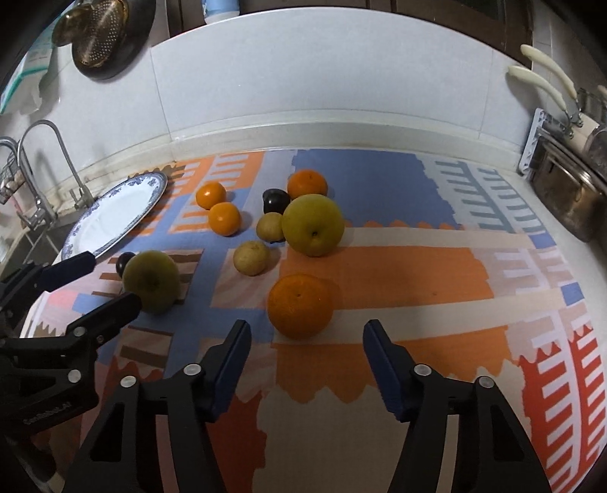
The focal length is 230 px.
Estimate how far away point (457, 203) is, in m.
0.239
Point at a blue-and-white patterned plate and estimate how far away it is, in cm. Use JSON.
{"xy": [121, 208], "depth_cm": 27.7}
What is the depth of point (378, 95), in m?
0.290
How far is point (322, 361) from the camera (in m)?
0.136
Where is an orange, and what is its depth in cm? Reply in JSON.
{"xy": [300, 302], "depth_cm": 12.8}
